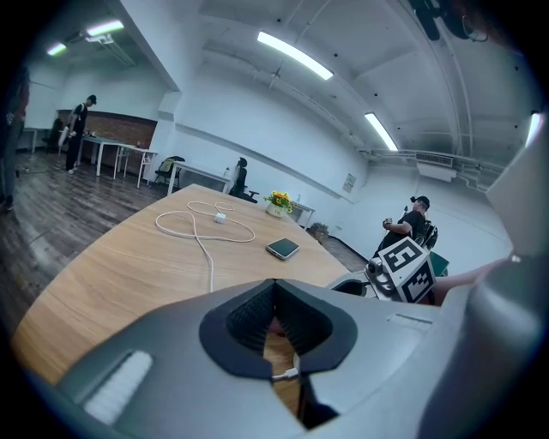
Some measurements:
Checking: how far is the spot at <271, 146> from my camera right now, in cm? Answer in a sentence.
The estimated depth of the spot at <271, 146> from the camera is 279.1 centimetres.
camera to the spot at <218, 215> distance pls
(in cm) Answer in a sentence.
From the lens, the spot at <218, 215> is about 47.2 centimetres away.
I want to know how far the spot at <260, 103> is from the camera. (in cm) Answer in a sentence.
The range from the camera to the spot at <260, 103> is 233.6 centimetres.
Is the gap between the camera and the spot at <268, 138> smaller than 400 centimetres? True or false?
True.
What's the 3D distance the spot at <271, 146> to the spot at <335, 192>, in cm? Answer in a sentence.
In the real scene, the spot at <271, 146> and the spot at <335, 192> are separated by 236.0 centimetres, point to point.
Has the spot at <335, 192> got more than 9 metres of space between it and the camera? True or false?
False.
